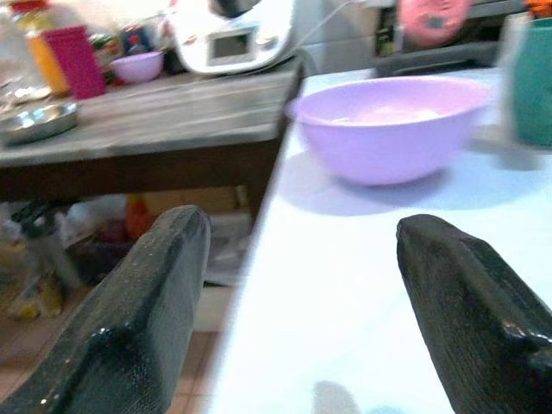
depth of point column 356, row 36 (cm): 101.1
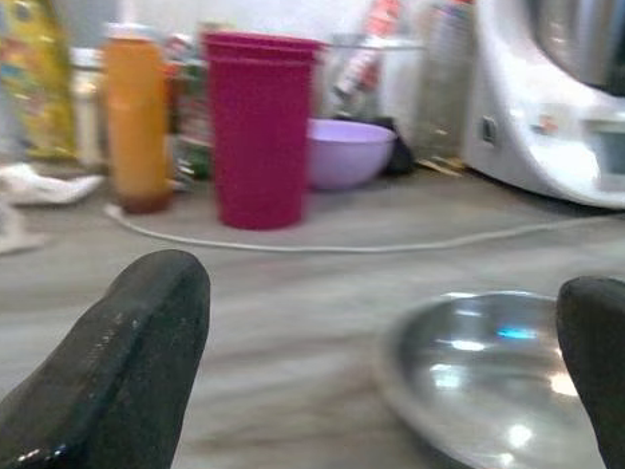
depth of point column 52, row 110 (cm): 63.2
